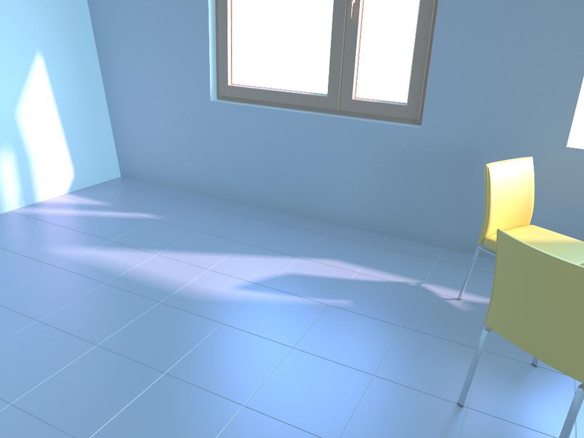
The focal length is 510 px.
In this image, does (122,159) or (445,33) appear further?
(122,159)

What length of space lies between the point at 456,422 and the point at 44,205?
2980 millimetres

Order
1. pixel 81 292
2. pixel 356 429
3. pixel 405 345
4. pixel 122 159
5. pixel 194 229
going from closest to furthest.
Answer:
pixel 356 429 < pixel 405 345 < pixel 81 292 < pixel 194 229 < pixel 122 159

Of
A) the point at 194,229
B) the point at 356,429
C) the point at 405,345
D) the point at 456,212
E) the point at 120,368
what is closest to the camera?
the point at 356,429

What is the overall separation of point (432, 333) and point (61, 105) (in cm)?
296

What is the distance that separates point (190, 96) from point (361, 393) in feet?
8.18

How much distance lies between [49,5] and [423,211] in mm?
2870

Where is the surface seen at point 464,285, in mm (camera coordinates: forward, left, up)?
(2487, -848, -327)

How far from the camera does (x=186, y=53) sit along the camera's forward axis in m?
3.49

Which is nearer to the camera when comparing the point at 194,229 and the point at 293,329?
the point at 293,329

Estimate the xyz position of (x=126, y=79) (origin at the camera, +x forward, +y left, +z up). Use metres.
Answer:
(3.81, 1.24, 1.05)

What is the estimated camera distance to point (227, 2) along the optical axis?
329 cm

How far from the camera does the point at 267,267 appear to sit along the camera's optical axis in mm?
2779

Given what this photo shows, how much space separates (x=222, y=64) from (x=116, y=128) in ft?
3.71

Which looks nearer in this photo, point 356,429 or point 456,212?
point 356,429

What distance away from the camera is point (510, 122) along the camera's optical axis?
8.88ft

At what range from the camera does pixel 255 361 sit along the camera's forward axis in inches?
79.5

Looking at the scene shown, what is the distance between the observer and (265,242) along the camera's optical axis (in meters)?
3.08

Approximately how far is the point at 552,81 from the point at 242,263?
1.87 meters

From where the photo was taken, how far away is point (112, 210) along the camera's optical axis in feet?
11.4

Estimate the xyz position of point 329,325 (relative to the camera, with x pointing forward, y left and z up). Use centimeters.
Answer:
(228, -17, -48)

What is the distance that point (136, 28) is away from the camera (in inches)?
142

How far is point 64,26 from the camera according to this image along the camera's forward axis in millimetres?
3588
